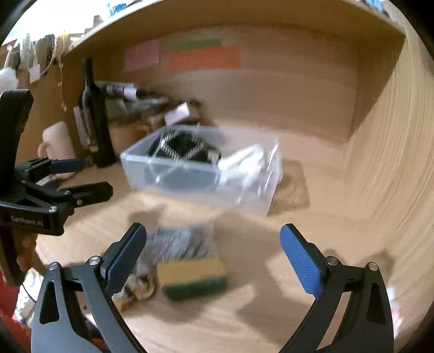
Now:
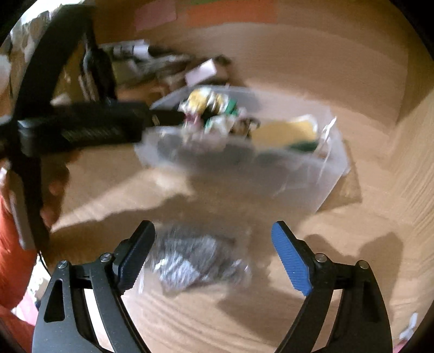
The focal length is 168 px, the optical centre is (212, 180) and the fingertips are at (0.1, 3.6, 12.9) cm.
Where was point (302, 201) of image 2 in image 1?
[255, 210]
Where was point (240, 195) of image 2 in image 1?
[207, 208]
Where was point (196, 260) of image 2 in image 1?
[175, 257]
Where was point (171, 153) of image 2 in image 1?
[155, 178]
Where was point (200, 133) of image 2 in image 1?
[176, 162]
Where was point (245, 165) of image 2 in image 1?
[211, 185]
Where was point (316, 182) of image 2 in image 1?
[263, 194]
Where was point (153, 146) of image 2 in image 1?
[140, 172]
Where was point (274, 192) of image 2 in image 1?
[233, 204]
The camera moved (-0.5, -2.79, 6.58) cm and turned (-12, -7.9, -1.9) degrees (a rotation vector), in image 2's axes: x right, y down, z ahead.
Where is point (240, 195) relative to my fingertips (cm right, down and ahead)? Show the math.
Same point in image 1: (207, 208)
Lens distortion: small
Without the rotation = (207, 208) rotated by (12, 7.9, 1.9) degrees = (230, 173)
Shift in y = 173 - 195 = -22 px
Pixels from centre = 173 - 180 = -7 px
Depth = (focal length * move down - pixels from centre * move ahead) / shift = (168 * (-2.79) - (-7) * 6.58) / (-22) = (-468.72 - (-46.06)) / (-22) = -422.66 / (-22) = 19.2 cm
Right of the camera = (x - centre x) * depth / focal length = (240 - 212) * 19.2 / 168 = 3.2 cm
Down from the camera = (y - centre y) * depth / focal length = (195 - 180) * 19.2 / 168 = 1.7 cm
Offset = (right, down, depth) - fingertips = (3.2, 1.7, 19.2) - (0.1, 3.6, 12.9) = (3.1, -1.9, 6.3) cm
Would closing now pinch that exact spot? no
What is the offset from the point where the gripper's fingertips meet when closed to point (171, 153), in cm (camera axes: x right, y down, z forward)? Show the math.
Same point in image 1: (155, 178)
Lens distortion: too large to triangulate
Depth ≈ 20.0 cm
Right of the camera = (x - centre x) * depth / focal length = (171 - 212) * 20.0 / 168 = -4.9 cm
Down from the camera = (y - centre y) * depth / focal length = (153 - 180) * 20.0 / 168 = -3.2 cm
Offset = (right, down, depth) - fingertips = (-4.9, -3.2, 20.0) - (0.1, 3.6, 12.9) = (-5.0, -6.8, 7.1) cm
Would closing now pinch that exact spot? no
